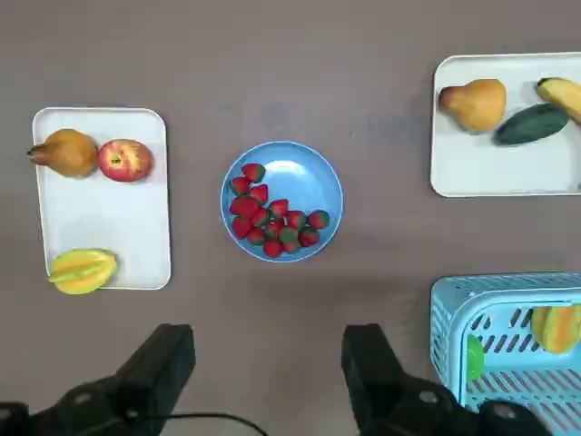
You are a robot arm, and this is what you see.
From the viewpoint of this photo, the brown table at pixel 271,54 is 55.3cm away.
The distance from the piled dark red strawberries at pixel 271,221 to point 57,64 is 42.9cm.
Seen from the camera, the piled dark red strawberries at pixel 271,221 lies at a depth of 57.3cm.
The segment joining point 164,279 and the brown table at pixel 271,54 has a length of 41.9cm.
